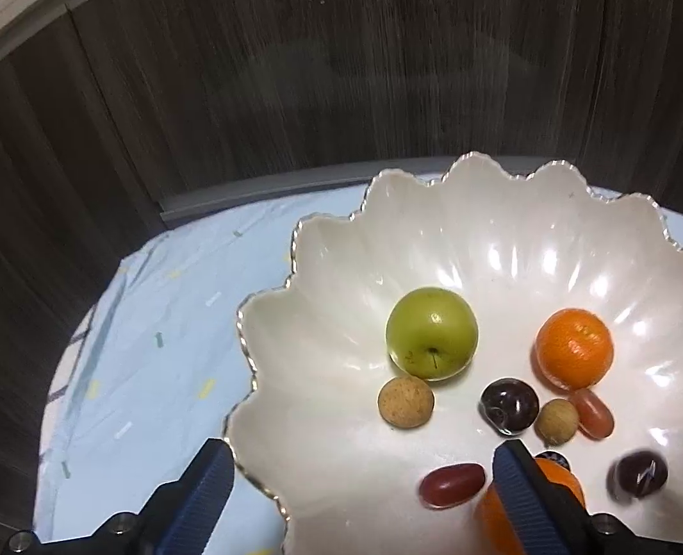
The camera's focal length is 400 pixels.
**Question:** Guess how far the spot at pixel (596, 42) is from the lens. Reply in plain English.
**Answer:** Depth: 32.9 cm.

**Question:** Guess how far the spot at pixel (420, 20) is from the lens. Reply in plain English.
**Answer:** Depth: 34.8 cm.

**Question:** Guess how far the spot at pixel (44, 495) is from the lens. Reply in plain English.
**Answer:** Depth: 17.9 cm.

